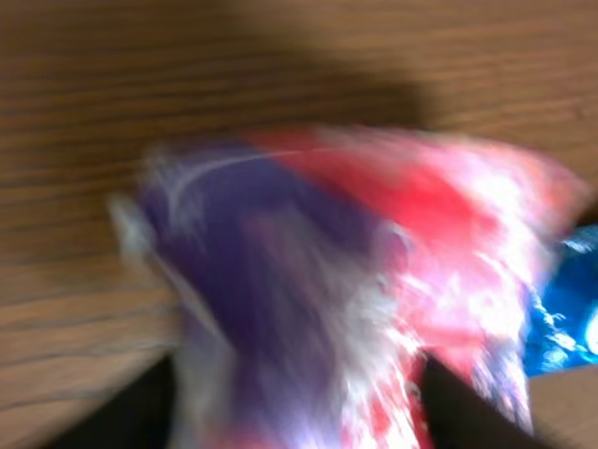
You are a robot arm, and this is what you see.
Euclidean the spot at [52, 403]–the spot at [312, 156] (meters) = 0.12
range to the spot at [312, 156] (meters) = 0.10
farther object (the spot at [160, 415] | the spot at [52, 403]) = spot at [52, 403]
